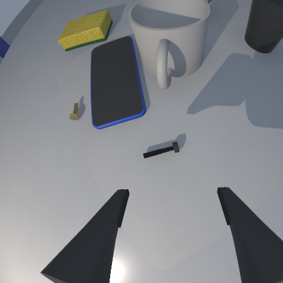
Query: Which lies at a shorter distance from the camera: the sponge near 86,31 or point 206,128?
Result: Pretty sure it's point 206,128.
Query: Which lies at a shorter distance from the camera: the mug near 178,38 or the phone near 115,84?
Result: Pretty sure it's the mug.
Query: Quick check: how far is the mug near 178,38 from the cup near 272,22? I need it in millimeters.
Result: Close to 129mm.
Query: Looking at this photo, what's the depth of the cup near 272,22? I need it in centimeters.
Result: Looks like 11.5cm.
